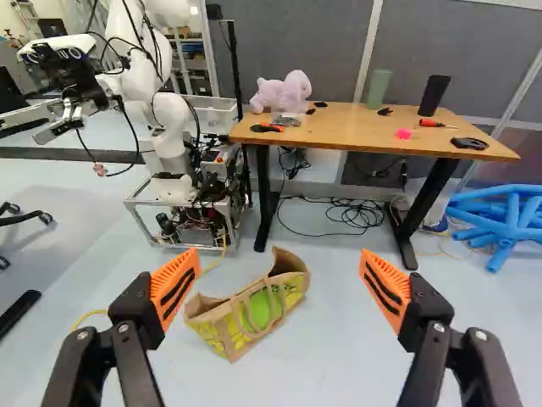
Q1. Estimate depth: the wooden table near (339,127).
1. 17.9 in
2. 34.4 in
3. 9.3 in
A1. 2. 34.4 in

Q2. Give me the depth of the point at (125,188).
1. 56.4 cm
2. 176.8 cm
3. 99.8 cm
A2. 2. 176.8 cm

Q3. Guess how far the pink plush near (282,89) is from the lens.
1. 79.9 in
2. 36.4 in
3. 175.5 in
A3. 2. 36.4 in

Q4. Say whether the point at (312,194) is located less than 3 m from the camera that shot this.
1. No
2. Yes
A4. 2. Yes

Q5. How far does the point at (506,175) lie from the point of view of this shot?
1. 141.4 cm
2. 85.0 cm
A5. 1. 141.4 cm

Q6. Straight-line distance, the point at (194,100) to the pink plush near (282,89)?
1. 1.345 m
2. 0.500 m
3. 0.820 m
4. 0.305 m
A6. 2. 0.500 m

